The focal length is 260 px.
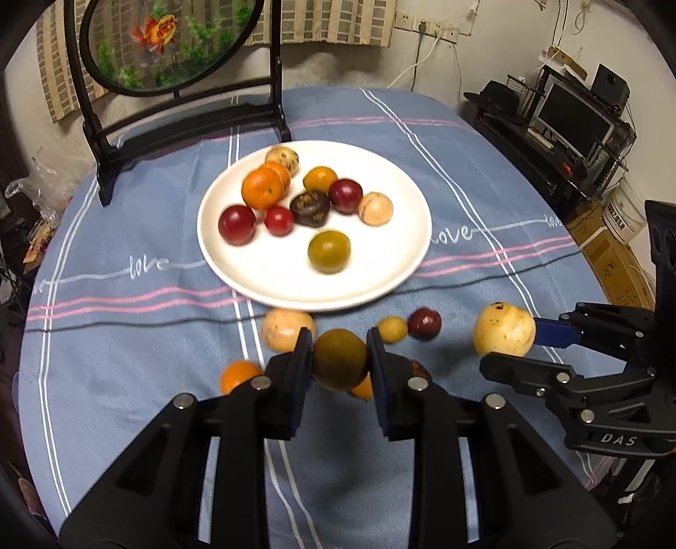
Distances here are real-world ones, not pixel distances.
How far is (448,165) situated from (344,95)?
0.997ft

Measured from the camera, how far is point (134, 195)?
0.991ft

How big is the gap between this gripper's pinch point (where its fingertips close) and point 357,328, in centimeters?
10.3

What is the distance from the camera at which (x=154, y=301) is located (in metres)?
0.217

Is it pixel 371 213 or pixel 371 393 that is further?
pixel 371 213

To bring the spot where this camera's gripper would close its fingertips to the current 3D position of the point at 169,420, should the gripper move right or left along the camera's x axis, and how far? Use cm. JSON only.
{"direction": "left", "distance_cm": 4.9}

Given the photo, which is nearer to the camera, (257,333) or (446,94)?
(257,333)

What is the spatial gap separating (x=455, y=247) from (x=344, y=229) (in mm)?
135

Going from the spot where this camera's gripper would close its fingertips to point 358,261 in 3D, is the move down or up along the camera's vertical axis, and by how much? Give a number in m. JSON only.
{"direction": "up", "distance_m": 0.041}

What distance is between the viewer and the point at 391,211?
0.924ft

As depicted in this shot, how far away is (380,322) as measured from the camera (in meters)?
0.220

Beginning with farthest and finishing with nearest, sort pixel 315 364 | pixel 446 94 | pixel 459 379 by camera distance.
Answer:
pixel 446 94, pixel 459 379, pixel 315 364

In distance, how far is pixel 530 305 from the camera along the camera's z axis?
24.8 centimetres

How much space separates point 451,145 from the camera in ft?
1.346

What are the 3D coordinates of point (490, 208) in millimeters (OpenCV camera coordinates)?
(226, -88, 329)

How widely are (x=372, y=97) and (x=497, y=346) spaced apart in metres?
0.574

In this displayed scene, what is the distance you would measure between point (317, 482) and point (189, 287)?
21.5 cm

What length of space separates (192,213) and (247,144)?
179mm

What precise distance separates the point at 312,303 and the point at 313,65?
105.1 centimetres

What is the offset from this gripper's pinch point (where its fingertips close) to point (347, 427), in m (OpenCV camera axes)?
(0.008, 0.093, 0.050)

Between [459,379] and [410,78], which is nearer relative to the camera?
[459,379]

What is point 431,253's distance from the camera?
280 millimetres

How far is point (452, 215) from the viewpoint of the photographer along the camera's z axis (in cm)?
31.6

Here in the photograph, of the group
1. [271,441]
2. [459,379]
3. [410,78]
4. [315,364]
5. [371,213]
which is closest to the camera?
[315,364]

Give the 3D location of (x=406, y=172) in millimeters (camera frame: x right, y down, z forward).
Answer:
(102, -141, 356)

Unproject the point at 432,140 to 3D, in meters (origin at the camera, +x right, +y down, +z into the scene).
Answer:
(0.173, -0.231, 0.411)

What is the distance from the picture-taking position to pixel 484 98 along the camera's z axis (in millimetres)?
879
